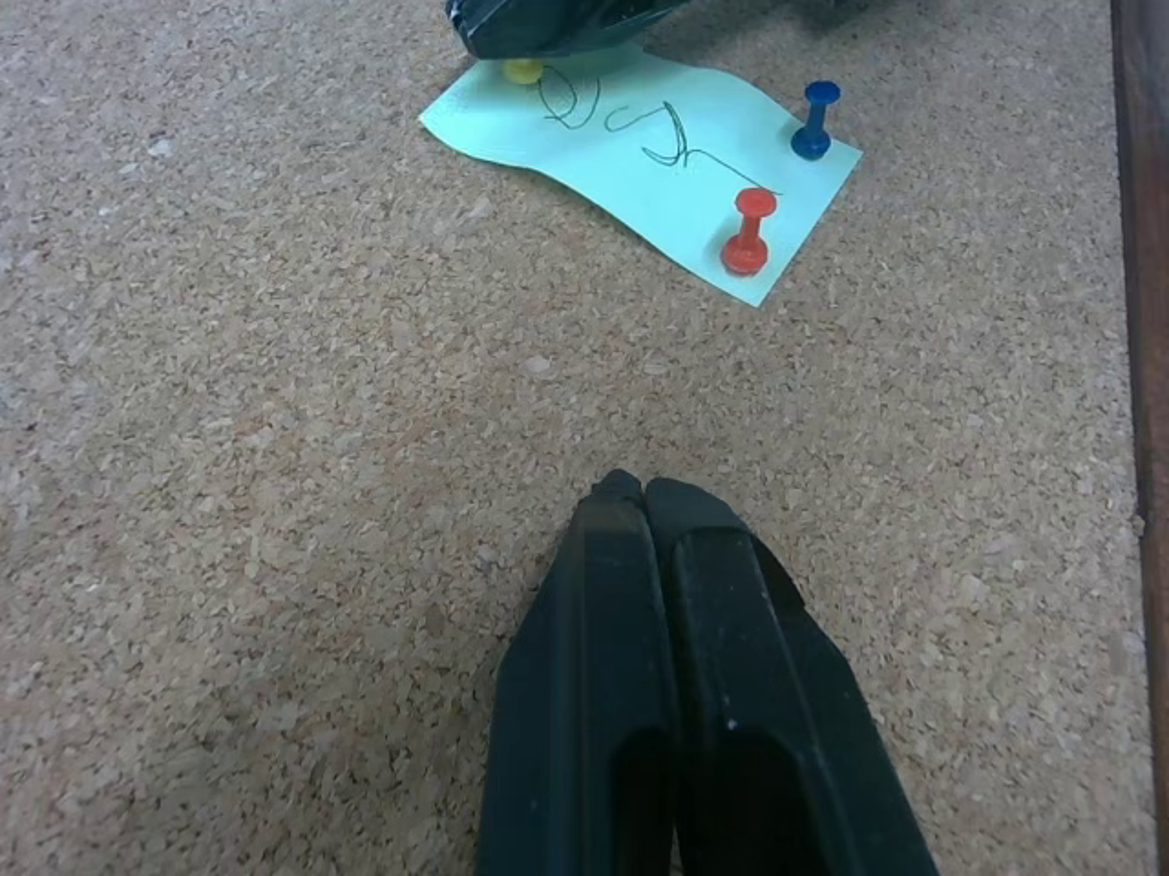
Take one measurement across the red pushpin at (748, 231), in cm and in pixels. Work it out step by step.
Physical size ≈ 1.5 cm
Edges: (740, 275), (757, 187)
Size in the image = sqrt((757 - 740)^2 + (275 - 187)^2) = 90 px
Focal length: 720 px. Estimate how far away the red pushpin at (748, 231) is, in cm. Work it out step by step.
Depth = focal length * physical size / size in the image = 720 * 1.5 / 90 = 12.0 cm
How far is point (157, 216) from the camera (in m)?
0.126
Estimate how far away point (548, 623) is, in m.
0.071
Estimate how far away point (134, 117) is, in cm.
13.7
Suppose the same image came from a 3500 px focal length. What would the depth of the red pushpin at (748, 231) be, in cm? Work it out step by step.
Depth = focal length * physical size / size in the image = 3500 * 1.5 / 90 = 58.3 cm
